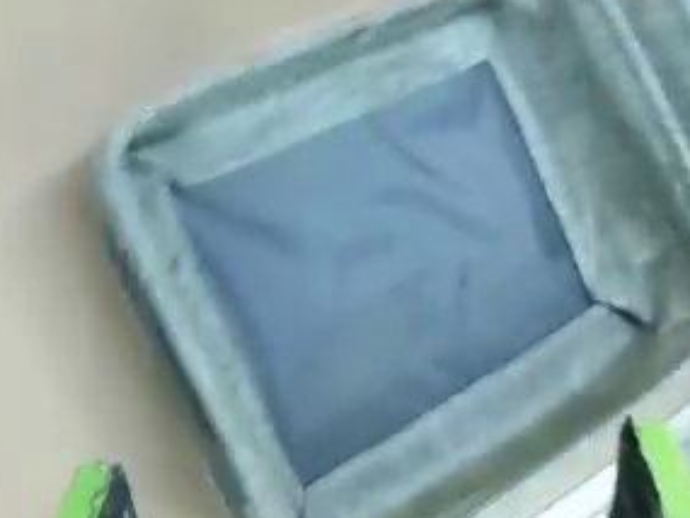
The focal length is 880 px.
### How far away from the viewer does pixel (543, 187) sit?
50.1cm

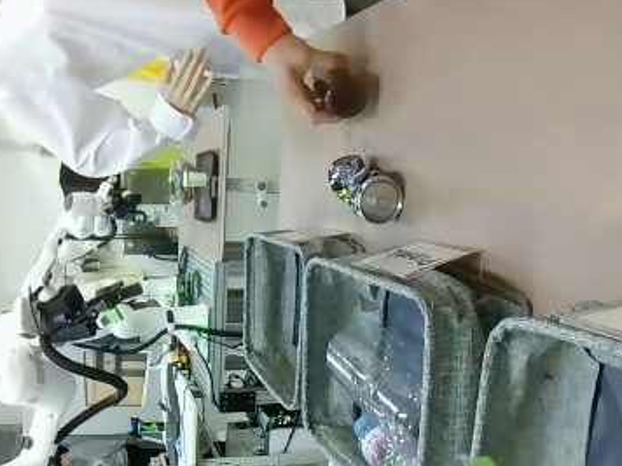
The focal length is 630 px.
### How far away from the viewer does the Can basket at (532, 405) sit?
43.8cm

